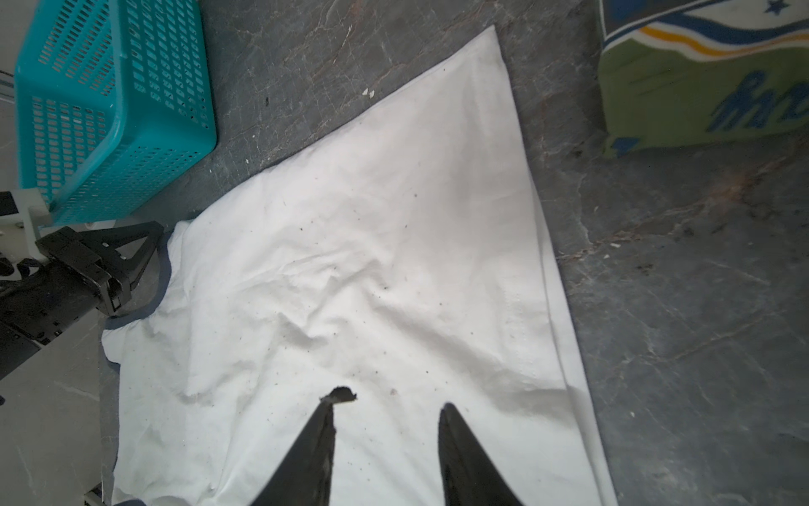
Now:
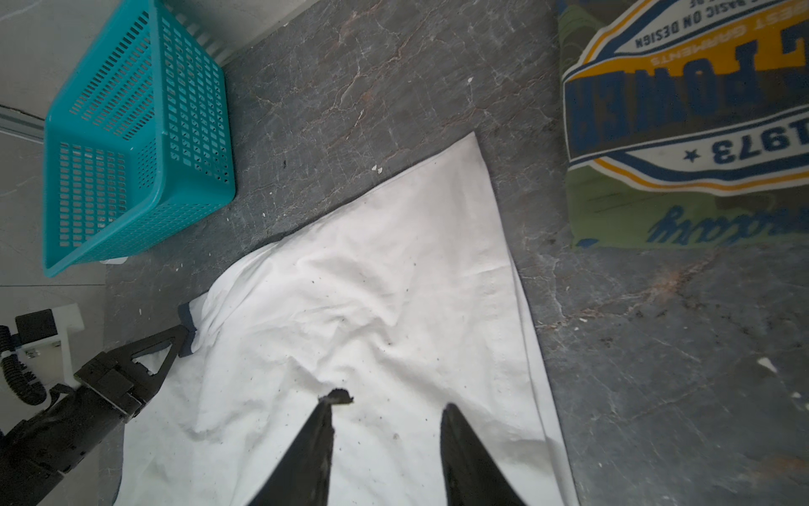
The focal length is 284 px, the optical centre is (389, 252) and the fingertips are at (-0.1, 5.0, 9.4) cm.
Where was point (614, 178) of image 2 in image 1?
[666, 50]
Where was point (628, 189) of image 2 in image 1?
[685, 63]
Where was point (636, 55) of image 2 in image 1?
out of view
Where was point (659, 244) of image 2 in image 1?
[724, 133]
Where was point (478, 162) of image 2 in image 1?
[496, 63]
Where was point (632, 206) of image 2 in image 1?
[692, 80]
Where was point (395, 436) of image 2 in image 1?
[392, 392]
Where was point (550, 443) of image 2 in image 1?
[573, 392]
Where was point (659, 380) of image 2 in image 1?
[712, 311]
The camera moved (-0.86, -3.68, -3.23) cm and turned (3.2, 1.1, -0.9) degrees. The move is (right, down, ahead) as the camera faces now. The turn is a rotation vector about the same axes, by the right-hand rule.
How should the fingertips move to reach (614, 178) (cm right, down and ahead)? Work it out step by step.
Match in image 1: (666, 50)
Lens distortion: small
Without the rotation = (666, 50) rotated by (-3.2, -1.1, 0.9) degrees = (649, 80)
Shift in y = 80 − 178 = -98 px
Pixels from centre = 80 − 252 = -172 px
Depth = (focal length × move down − pixels from centre × move ahead) ÷ shift = (284 × (-3.68) − (-172) × (-3.23)) ÷ (-98) = (-1045.12 − 555.56) ÷ (-98) = -1600.68 ÷ (-98) = 16.3 cm
Right of the camera ≈ 12.9 cm
Down from the camera ≈ -4.0 cm
Offset = (right, down, depth) − fingertips = (12.9, -4.0, 16.3) − (-0.1, 5.0, 9.4) = (13.0, -9.0, 6.9) cm
Is that point where the fingertips would close? no
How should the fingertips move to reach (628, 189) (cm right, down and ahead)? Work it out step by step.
Match in image 1: (685, 63)
Lens distortion: small
Without the rotation = (685, 63) rotated by (-3.2, -1.1, 0.9) degrees = (667, 93)
Shift in y = 93 − 189 = -96 px
Pixels from centre = 93 − 252 = -159 px
Depth = (focal length × move down − pixels from centre × move ahead) ÷ shift = (284 × (-3.68) − (-159) × (-3.23)) ÷ (-96) = (-1045.12 − 513.57) ÷ (-96) = -1558.69 ÷ (-96) = 16.2 cm
Right of the camera ≈ 13.7 cm
Down from the camera ≈ -3.3 cm
Offset = (right, down, depth) − fingertips = (13.7, -3.3, 16.2) − (-0.1, 5.0, 9.4) = (13.8, -8.3, 6.8) cm
Is that point where the fingertips would close? no
